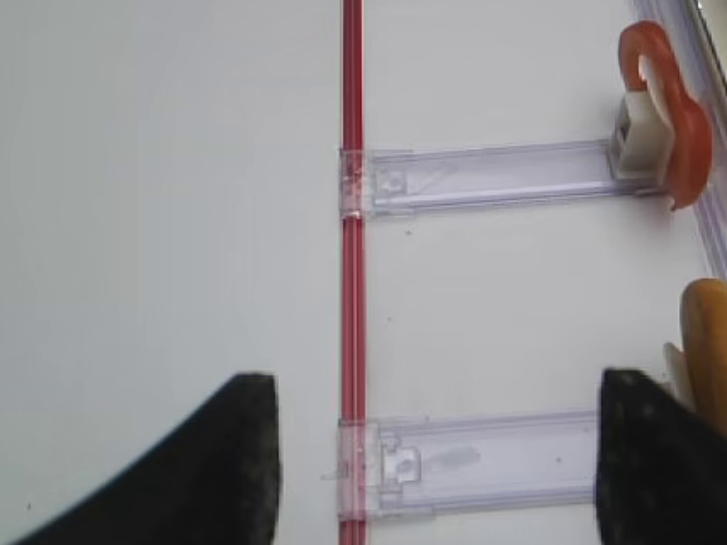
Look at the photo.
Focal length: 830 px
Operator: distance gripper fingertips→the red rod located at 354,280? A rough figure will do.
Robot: 26 centimetres
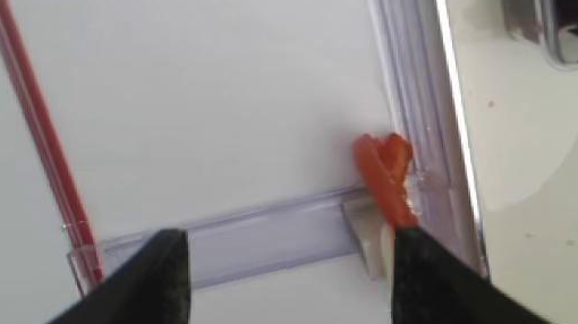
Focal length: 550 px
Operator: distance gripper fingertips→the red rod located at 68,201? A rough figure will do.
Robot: 18 centimetres
